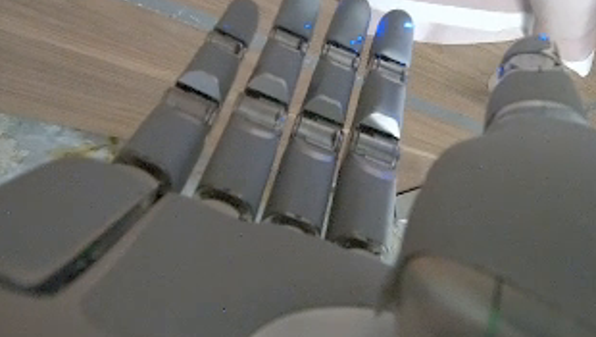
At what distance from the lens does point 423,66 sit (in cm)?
38.2

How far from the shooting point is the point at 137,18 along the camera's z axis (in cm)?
32.4

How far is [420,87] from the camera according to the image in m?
0.416

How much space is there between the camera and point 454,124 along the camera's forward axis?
0.496 meters

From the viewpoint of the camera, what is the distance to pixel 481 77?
400 mm

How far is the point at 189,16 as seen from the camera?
0.321 m

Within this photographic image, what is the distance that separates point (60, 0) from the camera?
30.8 centimetres

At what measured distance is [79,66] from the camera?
389mm

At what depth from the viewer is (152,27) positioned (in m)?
0.335
